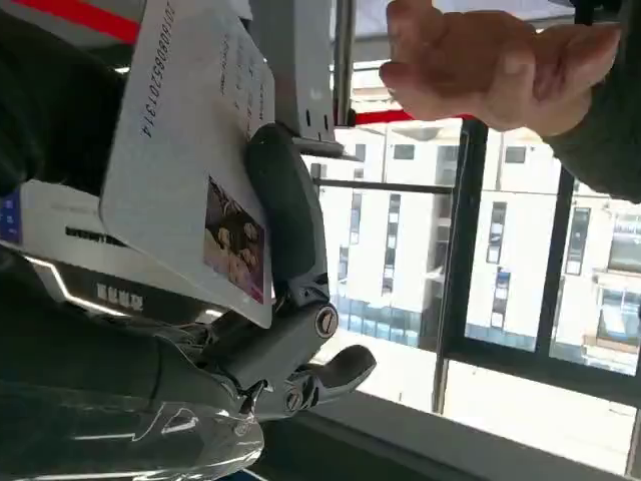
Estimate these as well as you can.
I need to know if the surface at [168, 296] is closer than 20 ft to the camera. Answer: Yes.
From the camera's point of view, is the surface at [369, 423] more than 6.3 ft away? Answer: Yes.
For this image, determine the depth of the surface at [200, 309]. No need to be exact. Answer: 10 ft.
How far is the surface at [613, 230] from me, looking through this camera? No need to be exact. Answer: 9 ft.
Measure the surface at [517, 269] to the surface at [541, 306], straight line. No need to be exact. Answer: 1 ft.
